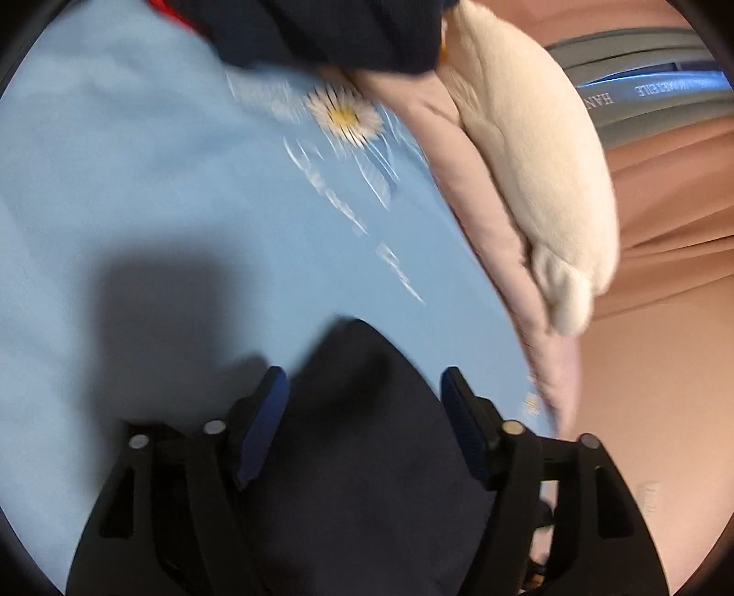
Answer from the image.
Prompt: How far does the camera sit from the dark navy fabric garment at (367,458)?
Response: 16.6 centimetres

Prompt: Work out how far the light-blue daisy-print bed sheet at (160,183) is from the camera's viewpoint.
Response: 12.3 centimetres

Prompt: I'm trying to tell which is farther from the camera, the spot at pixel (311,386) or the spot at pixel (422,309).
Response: The spot at pixel (422,309)

